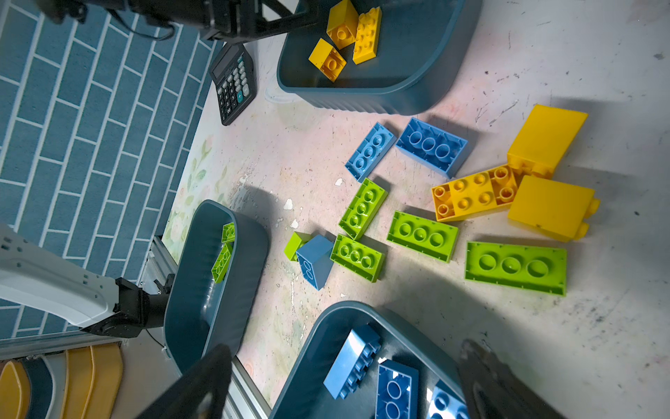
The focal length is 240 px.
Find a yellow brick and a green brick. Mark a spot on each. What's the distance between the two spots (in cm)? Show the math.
Yellow brick: at (552, 125), depth: about 16.8 cm
Green brick: at (371, 195), depth: about 27.2 cm
Gap across the image: about 12.1 cm
Depth gap = 27.2 - 16.8 = 10.4 cm
Total distance = sqrt(gap across the image^2 + depth gap^2) = sqrt(12.1^2 + 10.4^2) = 16.0 cm
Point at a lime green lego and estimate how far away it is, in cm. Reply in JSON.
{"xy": [520, 266], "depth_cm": 18.0}
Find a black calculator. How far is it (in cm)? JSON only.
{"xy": [231, 68], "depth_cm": 53.3}
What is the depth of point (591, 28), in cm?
19.0
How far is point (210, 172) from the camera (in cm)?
57.3
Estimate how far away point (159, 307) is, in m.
0.467
